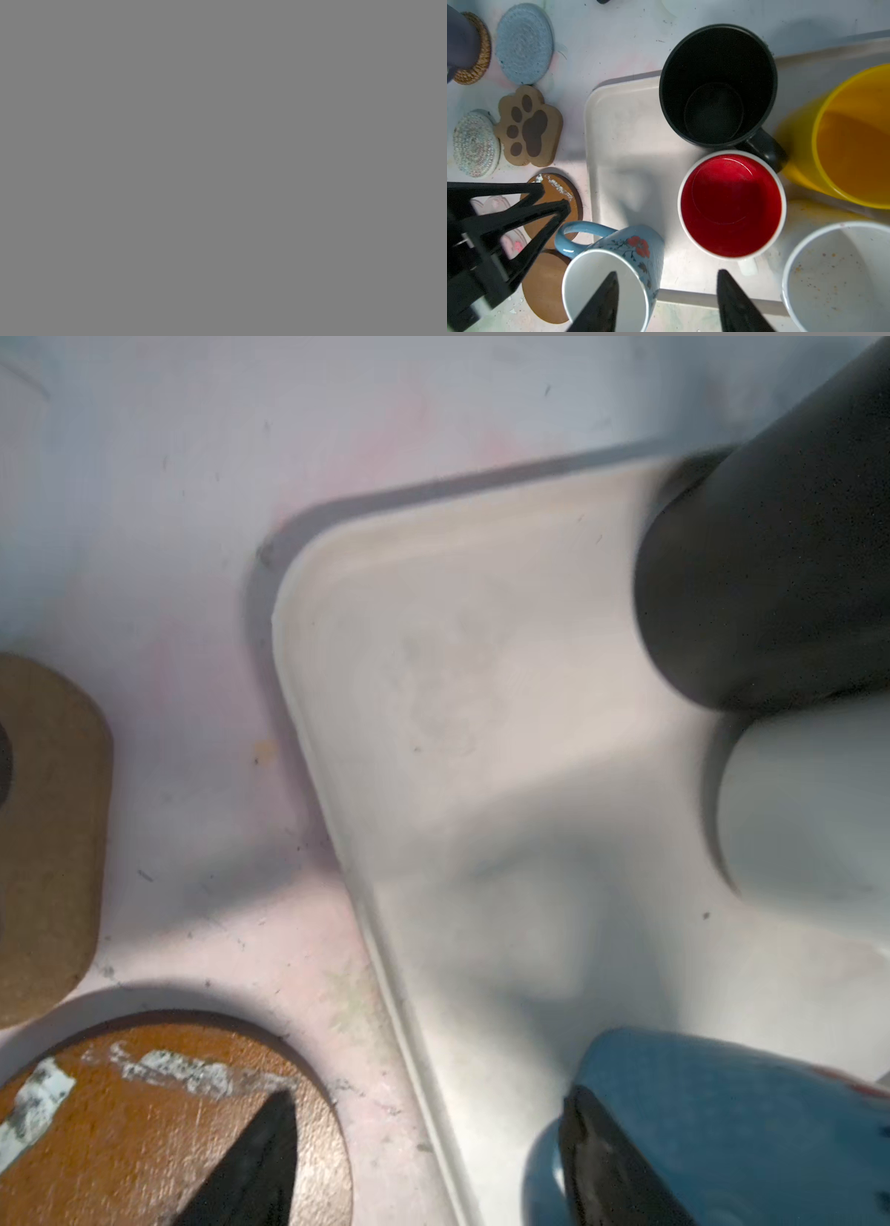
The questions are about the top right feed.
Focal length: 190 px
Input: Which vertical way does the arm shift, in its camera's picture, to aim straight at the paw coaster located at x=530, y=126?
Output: Looks like up.
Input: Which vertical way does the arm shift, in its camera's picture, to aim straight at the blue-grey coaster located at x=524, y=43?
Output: Looks like up.
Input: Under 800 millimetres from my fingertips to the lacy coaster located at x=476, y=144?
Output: yes
